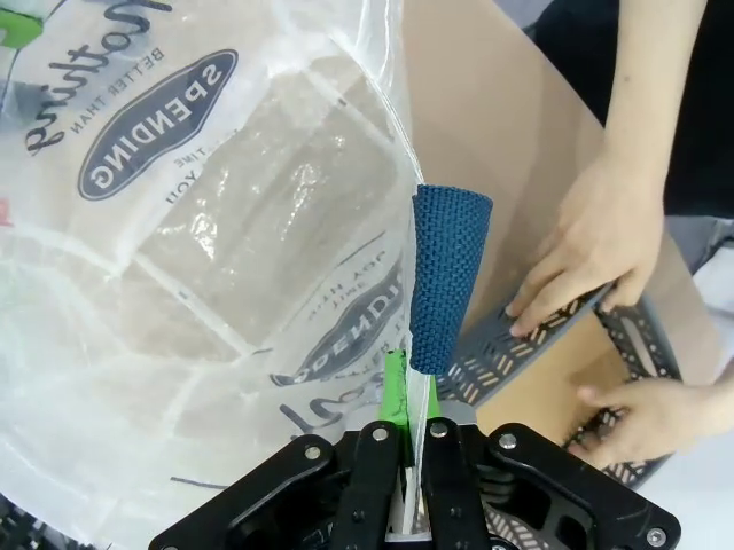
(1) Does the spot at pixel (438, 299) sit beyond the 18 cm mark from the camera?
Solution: No
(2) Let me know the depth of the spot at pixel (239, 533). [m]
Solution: About 0.076 m
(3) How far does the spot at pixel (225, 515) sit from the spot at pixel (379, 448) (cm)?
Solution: About 4.1 cm
